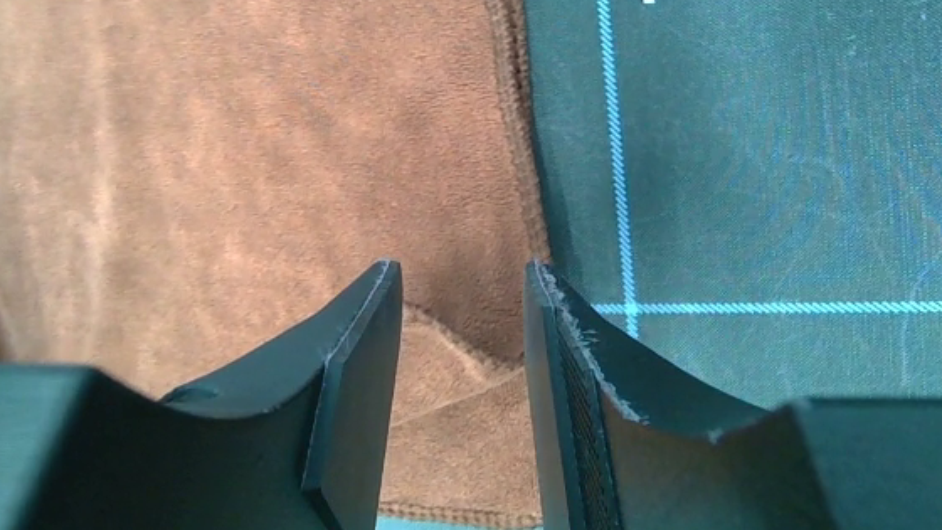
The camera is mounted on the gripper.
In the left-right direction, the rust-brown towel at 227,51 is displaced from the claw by 91 millimetres to the left.
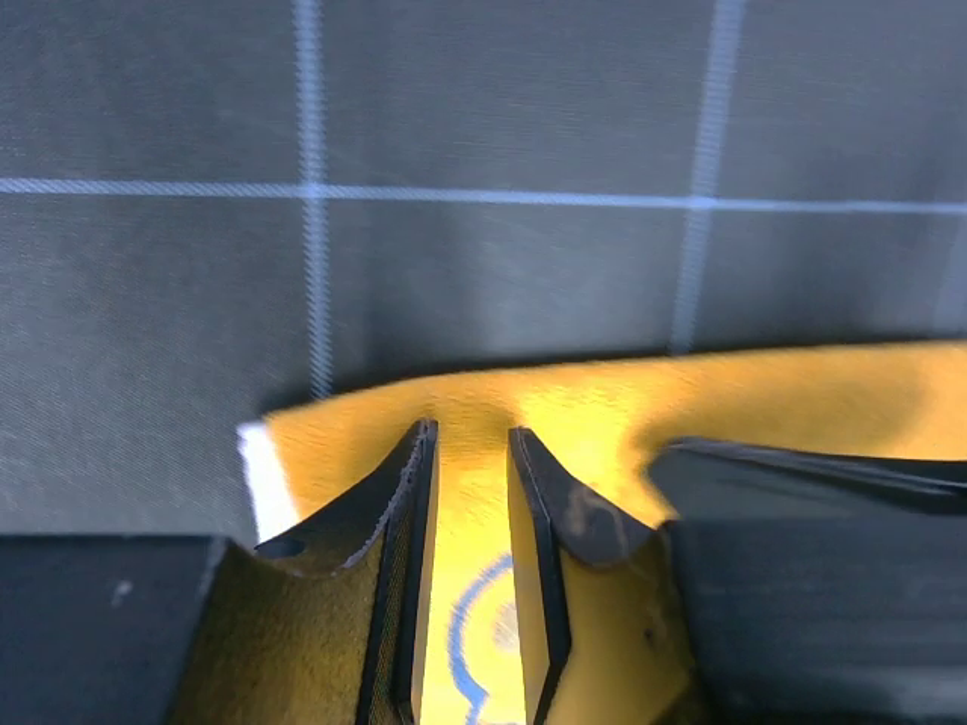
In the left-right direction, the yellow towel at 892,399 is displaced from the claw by 140 millimetres to the right.
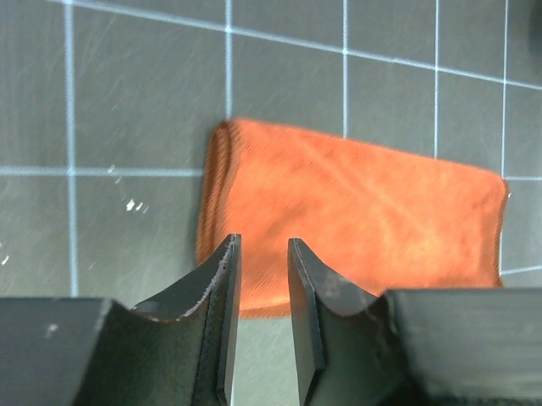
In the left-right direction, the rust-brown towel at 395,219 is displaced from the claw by 115 millimetres to the right.
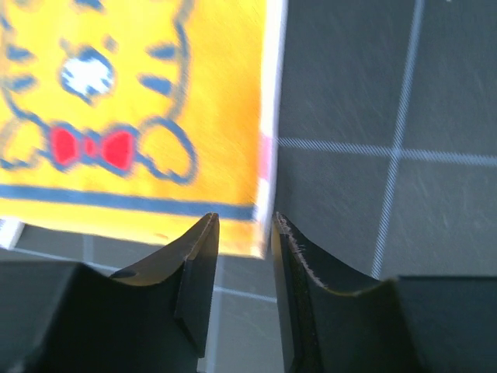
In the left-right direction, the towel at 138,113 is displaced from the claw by 74 millimetres to the left.
